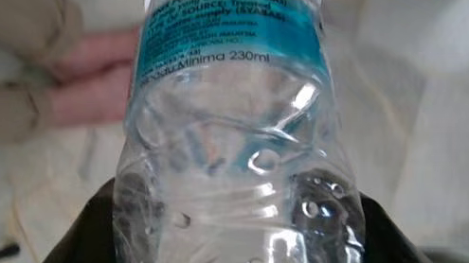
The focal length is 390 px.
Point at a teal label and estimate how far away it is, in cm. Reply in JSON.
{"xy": [242, 21], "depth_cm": 7.8}
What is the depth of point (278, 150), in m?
0.073
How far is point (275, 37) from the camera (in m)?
0.077
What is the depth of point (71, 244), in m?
0.070
